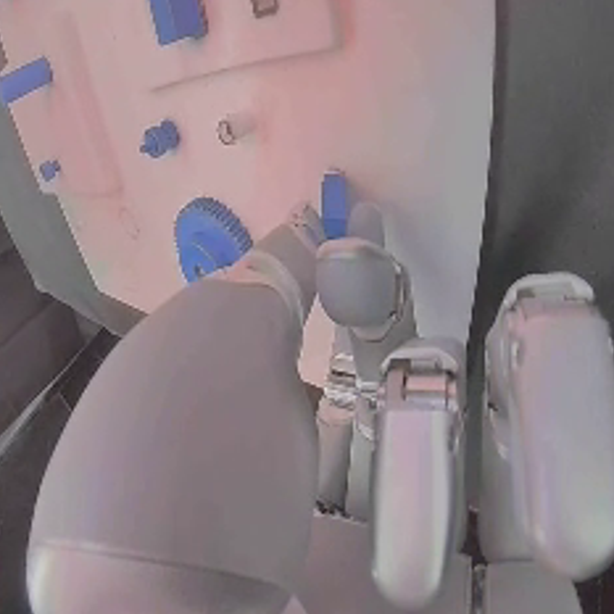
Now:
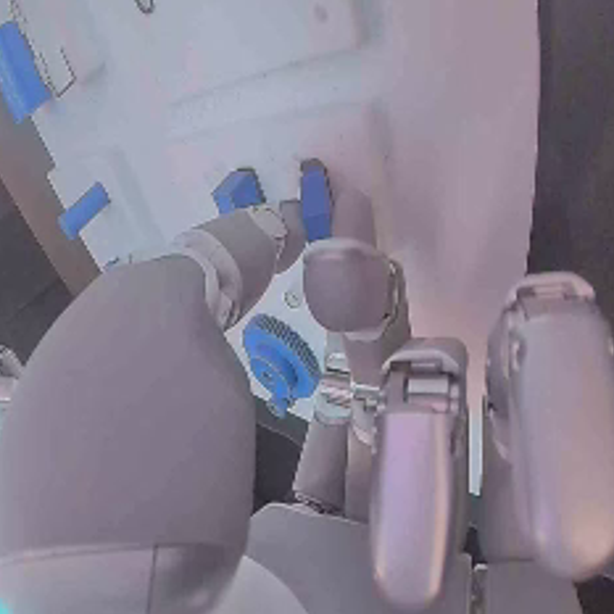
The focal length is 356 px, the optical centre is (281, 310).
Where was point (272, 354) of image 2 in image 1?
[209, 242]
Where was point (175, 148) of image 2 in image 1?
out of view
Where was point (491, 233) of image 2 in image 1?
out of view
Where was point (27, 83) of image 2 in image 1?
out of view
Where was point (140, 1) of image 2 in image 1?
out of view
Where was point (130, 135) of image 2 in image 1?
out of view
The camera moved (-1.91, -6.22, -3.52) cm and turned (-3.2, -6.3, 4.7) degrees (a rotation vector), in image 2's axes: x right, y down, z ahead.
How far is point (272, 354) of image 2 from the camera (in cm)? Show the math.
Same point in image 1: (209, 242)
Lens distortion: too large to triangulate
Depth by eye ≈ 22.8 cm
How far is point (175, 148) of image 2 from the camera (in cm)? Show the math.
Same point in image 1: out of view, so can't triangulate
Depth by eye ≈ 17.8 cm
